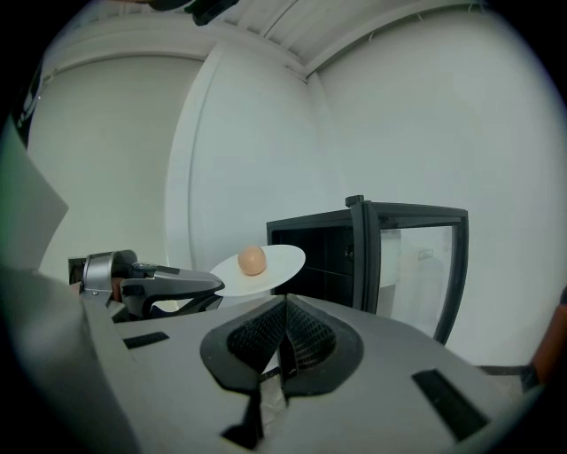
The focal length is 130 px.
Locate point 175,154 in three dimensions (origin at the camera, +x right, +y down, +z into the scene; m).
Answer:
(-0.491, -0.322, 0.460)

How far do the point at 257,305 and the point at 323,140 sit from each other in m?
1.268

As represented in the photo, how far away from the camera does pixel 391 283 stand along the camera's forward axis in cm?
21.5

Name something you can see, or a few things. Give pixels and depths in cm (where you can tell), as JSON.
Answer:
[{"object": "egg", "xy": [252, 260], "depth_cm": 15.9}, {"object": "plate", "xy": [276, 262]}]

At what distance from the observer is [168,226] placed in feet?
1.462

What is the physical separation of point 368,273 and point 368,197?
745mm

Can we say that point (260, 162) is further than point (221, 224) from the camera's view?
Yes

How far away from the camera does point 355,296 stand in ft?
0.656

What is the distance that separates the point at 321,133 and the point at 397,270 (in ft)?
3.999

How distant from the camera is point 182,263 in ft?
1.532

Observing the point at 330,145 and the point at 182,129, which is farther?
the point at 330,145

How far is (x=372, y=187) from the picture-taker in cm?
73.6

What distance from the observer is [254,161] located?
2.285 ft

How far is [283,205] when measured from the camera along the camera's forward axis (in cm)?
78.3

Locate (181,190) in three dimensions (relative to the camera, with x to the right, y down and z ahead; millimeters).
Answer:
(-444, -154, 478)

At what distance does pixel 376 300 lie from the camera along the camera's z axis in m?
0.182

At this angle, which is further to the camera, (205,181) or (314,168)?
(314,168)

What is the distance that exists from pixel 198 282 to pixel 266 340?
88 millimetres
